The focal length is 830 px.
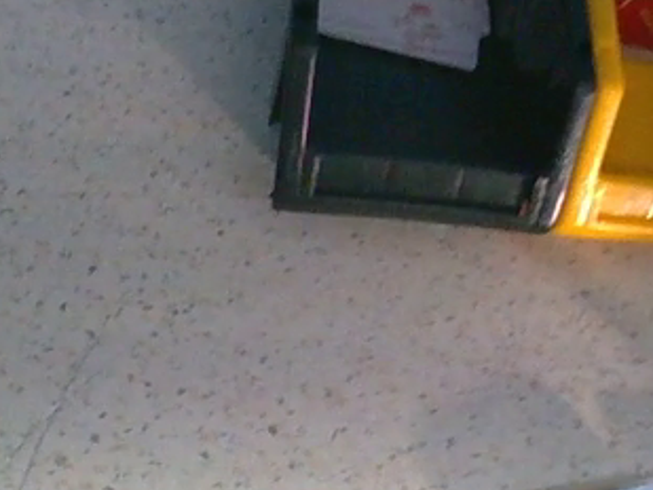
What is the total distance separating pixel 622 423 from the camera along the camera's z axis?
0.351 metres

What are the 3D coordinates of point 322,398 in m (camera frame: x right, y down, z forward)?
(-0.001, 0.062, 0.333)

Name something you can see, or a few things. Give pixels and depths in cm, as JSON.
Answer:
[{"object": "black bin", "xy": [425, 172], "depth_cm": 33.0}]

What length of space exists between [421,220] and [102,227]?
13.2cm

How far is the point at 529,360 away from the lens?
0.355m

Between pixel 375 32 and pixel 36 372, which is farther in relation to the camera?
pixel 375 32

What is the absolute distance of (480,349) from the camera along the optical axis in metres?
0.353

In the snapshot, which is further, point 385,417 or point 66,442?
point 385,417

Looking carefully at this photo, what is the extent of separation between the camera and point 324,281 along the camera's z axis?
0.352m

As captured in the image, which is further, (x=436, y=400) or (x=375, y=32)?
(x=375, y=32)

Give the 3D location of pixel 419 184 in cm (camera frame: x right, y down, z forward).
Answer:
(3.8, -2.4, 33.3)

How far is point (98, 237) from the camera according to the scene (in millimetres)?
342

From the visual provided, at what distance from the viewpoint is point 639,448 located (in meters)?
0.348

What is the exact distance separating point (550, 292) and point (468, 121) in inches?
3.45

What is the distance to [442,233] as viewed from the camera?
371 millimetres

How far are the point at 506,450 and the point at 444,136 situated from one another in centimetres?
14.3

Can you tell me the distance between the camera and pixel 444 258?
0.366 m

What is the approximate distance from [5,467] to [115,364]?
2.11 inches
